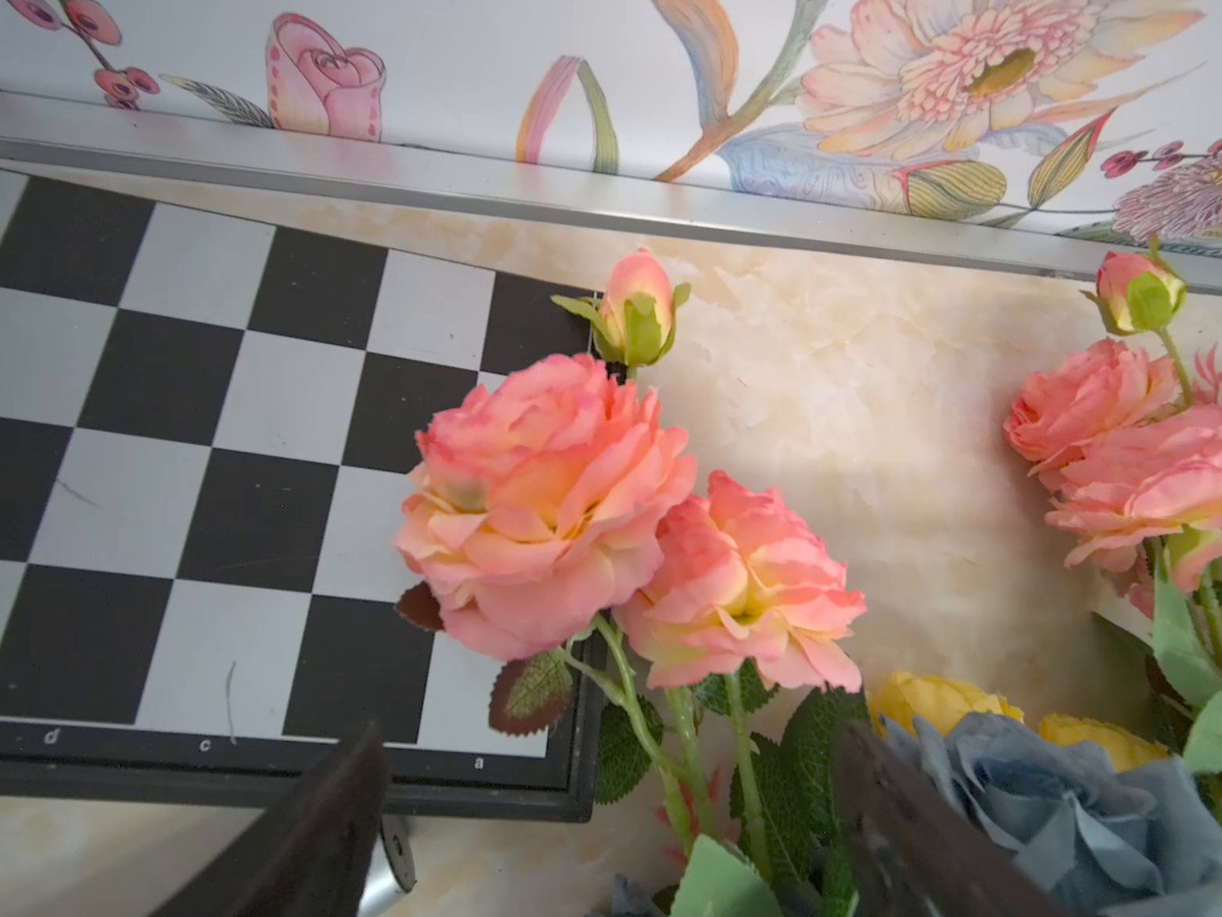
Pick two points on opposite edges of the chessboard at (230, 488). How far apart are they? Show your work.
Real span: about 16.1 cm
Opposite edges: (216, 803), (243, 219)
Apparent span = sqrt((243 - 216)^2 + (803 - 219)^2) = 585 px
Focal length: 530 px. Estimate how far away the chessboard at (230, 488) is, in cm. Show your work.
Depth = focal length * real span / apparent span = 530 * 16.1 / 585 = 14.6 cm
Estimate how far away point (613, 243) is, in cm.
23.7
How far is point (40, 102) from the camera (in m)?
0.218
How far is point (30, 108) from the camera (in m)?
0.216
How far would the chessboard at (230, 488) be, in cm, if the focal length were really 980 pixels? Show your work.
Depth = focal length * real span / apparent span = 980 * 16.1 / 585 = 27.0 cm
